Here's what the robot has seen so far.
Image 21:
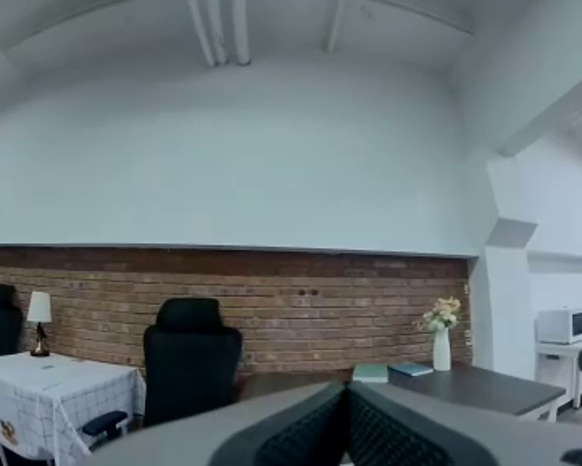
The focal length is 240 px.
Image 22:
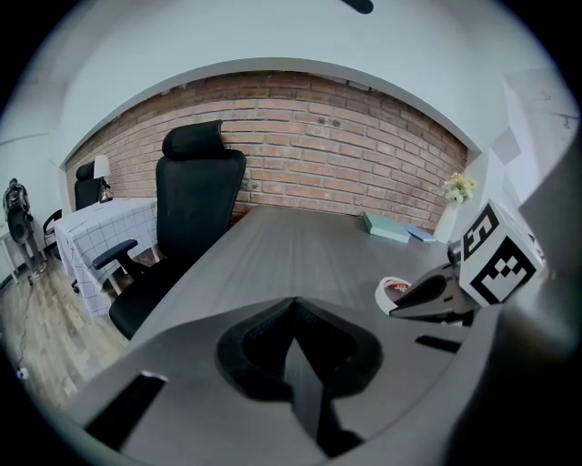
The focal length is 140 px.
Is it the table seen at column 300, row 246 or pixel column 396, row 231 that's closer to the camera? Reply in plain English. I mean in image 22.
The table seen at column 300, row 246, by the look of it.
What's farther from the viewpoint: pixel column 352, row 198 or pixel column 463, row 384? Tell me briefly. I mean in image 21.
Pixel column 352, row 198, by depth.
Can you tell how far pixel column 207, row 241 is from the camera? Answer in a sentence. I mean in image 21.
It's about 1.24 metres away.
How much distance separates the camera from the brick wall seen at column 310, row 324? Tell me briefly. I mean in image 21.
About 1.26 metres.
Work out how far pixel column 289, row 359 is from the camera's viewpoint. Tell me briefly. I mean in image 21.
Roughly 1.20 metres from the viewpoint.
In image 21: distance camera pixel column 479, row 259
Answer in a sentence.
Pixel column 479, row 259 sits about 1.26 metres away.
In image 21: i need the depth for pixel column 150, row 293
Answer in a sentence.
It's about 1.29 metres away.
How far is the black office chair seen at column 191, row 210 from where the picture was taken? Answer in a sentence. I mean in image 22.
I'd estimate 0.54 metres.
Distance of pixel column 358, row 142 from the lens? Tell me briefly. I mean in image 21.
Depth: 1.44 metres.
